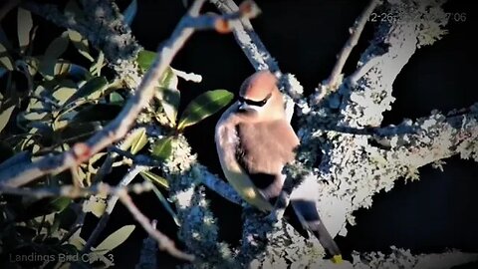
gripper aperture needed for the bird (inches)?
2.5 inches.
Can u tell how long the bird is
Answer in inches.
5.9 inches.
